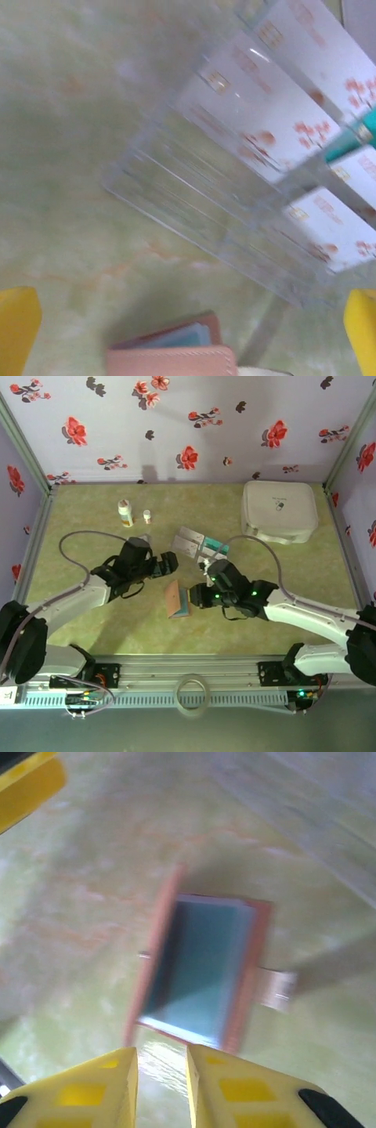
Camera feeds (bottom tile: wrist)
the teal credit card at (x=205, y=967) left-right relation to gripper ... right
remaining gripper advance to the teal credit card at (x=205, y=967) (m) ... 0.111
